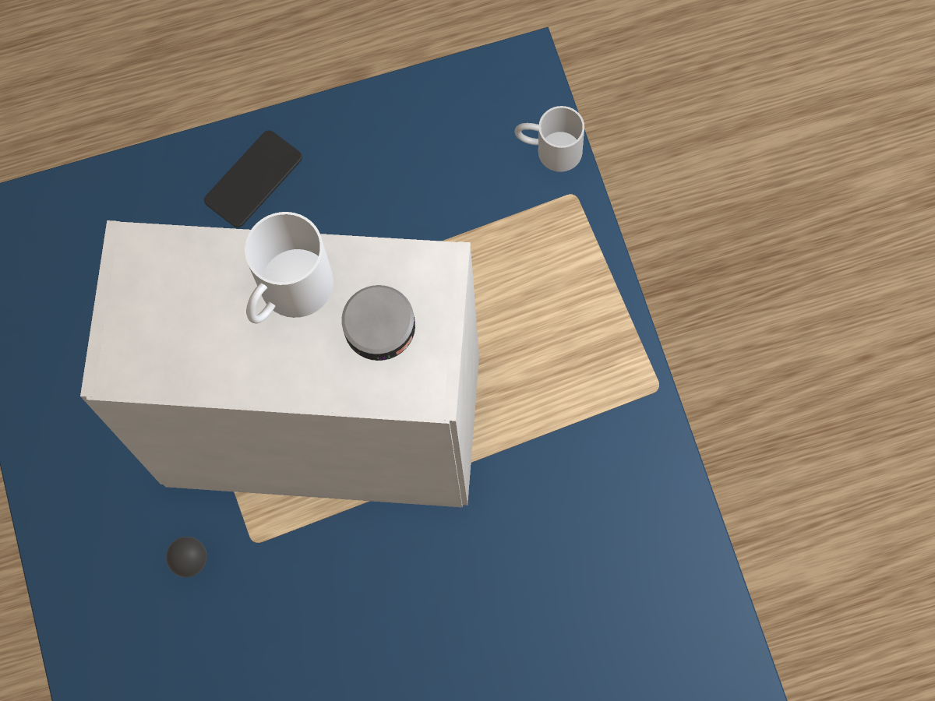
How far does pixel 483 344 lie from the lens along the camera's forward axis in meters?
2.454

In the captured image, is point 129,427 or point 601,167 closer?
point 129,427

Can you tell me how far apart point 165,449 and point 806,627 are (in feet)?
4.301

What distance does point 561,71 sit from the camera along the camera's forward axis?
8.489 ft

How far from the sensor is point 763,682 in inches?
90.42

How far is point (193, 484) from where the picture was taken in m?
2.369

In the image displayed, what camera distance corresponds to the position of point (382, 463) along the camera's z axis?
2.157m

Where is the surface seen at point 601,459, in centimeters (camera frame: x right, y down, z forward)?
(19.3, 15.8, 239.9)

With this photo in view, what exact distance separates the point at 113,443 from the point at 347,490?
1.204 feet

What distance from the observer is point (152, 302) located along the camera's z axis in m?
1.999

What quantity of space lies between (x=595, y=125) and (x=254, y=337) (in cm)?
143.6

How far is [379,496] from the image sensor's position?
7.721ft

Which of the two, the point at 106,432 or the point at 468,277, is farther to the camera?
the point at 106,432

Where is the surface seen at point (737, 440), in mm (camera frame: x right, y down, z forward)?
(495, 165, 3059)

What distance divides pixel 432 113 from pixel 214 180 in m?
0.349

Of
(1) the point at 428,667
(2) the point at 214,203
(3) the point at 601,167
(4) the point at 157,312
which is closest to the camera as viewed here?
(4) the point at 157,312

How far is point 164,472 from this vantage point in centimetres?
231.0
